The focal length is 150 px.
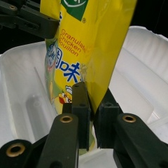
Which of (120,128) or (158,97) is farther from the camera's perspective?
(158,97)

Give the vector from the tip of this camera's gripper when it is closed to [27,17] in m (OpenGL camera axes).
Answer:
(-0.061, 0.075, -0.040)

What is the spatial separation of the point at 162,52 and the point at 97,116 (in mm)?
213

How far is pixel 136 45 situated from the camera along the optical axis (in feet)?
0.909

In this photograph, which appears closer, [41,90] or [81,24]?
[81,24]

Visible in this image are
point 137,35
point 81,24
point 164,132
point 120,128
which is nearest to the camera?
point 120,128

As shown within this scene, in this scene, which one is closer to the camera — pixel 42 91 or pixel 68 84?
pixel 68 84

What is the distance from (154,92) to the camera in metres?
0.238

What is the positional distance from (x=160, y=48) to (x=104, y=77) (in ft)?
0.707

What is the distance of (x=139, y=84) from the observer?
0.265m

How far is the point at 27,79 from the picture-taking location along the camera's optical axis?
232 mm

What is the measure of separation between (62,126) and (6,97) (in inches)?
3.74

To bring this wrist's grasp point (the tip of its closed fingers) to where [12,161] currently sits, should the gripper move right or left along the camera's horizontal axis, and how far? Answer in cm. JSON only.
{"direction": "left", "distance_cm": 2.6}

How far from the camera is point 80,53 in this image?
0.328ft

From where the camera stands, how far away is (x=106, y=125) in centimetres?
7.6

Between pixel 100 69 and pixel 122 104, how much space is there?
0.189 meters

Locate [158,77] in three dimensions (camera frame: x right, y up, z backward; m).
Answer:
(0.105, 0.008, -0.221)

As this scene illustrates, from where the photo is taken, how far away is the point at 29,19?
154 mm

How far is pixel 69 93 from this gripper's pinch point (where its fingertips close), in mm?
15

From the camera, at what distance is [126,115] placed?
7.2 cm

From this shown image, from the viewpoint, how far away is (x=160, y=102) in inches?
9.14

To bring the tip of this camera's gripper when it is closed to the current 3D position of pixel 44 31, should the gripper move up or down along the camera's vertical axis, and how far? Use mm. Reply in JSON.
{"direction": "up", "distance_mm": 63}

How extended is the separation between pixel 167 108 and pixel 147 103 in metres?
0.030

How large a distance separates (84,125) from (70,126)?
1.4 cm

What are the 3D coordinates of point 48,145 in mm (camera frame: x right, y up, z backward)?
(-12, -21, -53)

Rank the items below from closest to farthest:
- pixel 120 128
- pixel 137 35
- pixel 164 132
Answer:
1. pixel 120 128
2. pixel 164 132
3. pixel 137 35

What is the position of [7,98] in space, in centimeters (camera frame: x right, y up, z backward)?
(-6.9, -1.3, -13.4)
